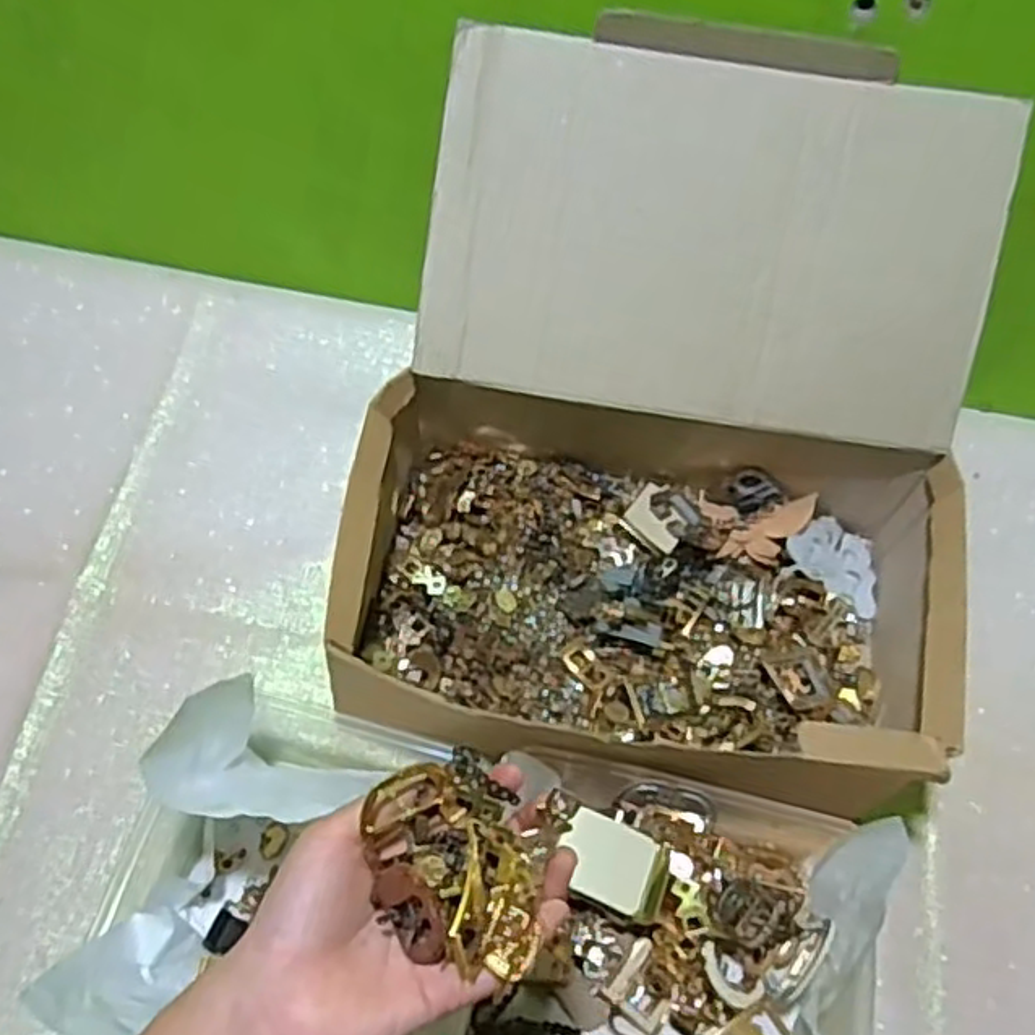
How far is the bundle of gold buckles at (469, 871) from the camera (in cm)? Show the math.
Endpoints: (463, 752), (463, 979)
Physical size ≈ 8.5 cm
Apparent size = 979 − 752 = 227 px
Focal length ≈ 970 px
Depth = focal length × physical size / apparent size = 970 × 8.5 / 227 = 36.3 cm
